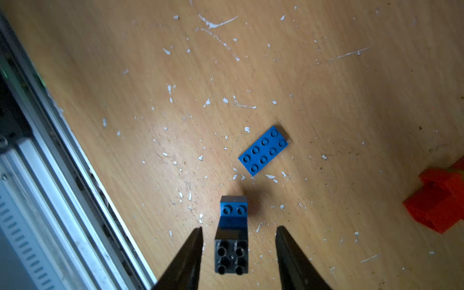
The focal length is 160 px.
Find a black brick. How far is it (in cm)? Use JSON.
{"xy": [231, 253], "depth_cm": 14.4}
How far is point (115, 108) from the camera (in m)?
0.24
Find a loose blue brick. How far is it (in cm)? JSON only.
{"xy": [263, 150], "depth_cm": 21.6}
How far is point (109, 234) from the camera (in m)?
0.27
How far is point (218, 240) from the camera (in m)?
0.14
